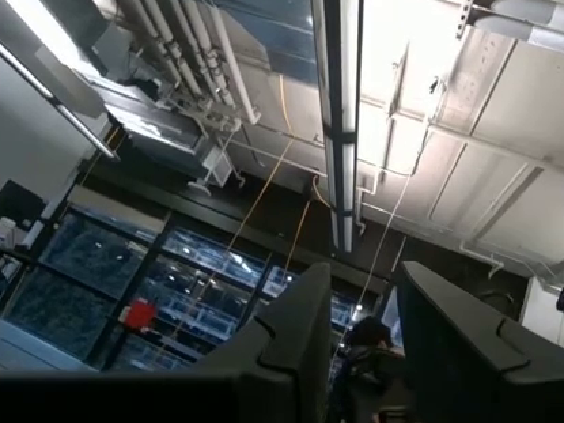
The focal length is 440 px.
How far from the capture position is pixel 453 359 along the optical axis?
0.07 meters

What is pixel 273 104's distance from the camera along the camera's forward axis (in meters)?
3.31

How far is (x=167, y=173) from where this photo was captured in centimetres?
463.8

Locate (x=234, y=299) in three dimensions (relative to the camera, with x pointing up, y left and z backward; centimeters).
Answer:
(-77.4, 40.4, -394.3)

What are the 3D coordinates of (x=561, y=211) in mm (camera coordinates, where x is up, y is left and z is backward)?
(-1, -1818, -2668)

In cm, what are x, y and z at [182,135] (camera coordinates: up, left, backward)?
(65.3, 83.6, -387.6)

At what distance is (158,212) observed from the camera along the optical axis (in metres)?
4.43

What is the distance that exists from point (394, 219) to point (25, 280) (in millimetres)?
3341

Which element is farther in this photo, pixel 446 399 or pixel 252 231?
pixel 252 231

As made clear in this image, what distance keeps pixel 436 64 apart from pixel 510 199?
1179 mm

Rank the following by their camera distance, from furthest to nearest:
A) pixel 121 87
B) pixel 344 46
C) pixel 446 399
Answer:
1. pixel 121 87
2. pixel 344 46
3. pixel 446 399

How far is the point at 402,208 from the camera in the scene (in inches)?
144.91

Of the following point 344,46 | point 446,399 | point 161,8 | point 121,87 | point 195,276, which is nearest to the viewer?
point 446,399

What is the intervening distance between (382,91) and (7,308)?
3.66m

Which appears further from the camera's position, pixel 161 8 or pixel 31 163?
pixel 31 163

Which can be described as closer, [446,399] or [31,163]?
[446,399]

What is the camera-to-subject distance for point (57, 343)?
388.4cm

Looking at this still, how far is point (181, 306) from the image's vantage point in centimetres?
394.4

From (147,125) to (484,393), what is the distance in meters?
4.16

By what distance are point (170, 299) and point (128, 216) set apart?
0.98 meters

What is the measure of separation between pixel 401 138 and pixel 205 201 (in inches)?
87.95

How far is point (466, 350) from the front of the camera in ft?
0.21

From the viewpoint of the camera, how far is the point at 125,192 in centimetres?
456.6
